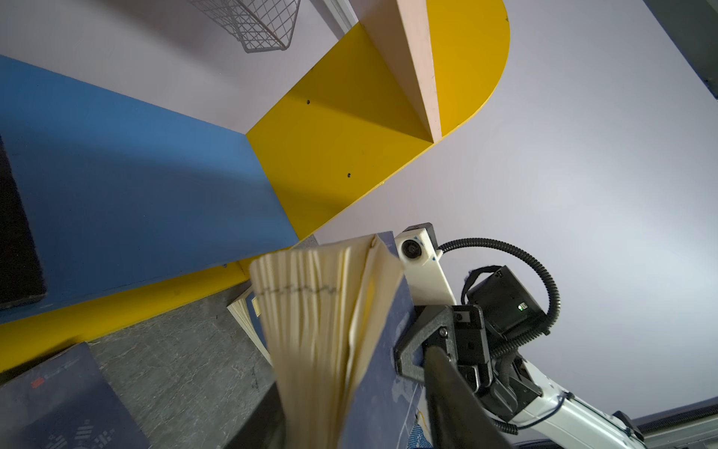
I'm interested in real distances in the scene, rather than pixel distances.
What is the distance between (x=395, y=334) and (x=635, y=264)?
705 mm

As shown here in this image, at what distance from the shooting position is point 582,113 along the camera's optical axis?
1.951 ft

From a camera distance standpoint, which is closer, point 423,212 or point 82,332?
point 82,332

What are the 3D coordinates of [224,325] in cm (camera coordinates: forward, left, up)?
(39.2, 21.6, -15.2)

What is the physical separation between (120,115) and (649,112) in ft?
3.092

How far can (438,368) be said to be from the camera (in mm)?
81

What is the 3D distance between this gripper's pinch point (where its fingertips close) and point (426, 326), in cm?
12.9

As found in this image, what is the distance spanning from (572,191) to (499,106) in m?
0.264

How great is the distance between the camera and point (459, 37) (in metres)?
0.320

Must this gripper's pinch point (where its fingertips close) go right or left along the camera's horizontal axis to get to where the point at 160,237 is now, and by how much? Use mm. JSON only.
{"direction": "left", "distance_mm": 187}

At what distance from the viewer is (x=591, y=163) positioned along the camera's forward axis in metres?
0.592

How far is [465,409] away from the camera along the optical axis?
6.5 cm

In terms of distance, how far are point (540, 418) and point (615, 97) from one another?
664 millimetres

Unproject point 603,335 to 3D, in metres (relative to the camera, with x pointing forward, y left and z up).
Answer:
(0.596, -0.568, -0.253)

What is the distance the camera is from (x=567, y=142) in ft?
1.985

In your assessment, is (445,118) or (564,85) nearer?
(445,118)

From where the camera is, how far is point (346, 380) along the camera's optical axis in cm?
7.5

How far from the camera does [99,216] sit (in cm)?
20.1

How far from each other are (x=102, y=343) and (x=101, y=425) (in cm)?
7.5

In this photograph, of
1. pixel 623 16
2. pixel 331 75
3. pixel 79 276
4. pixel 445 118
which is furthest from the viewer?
pixel 623 16

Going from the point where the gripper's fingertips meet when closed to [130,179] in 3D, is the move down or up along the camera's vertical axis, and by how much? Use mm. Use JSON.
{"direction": "up", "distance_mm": 87}

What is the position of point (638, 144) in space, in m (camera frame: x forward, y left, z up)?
(0.566, -0.617, 0.160)

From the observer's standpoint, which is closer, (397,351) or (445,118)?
(397,351)

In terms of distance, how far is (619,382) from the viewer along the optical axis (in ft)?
1.933

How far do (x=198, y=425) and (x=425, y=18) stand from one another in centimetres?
43.5

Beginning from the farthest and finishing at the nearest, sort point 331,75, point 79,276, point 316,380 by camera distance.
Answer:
1. point 331,75
2. point 79,276
3. point 316,380

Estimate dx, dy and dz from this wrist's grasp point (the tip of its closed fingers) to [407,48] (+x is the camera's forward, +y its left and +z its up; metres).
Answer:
(0.043, -0.025, 0.139)
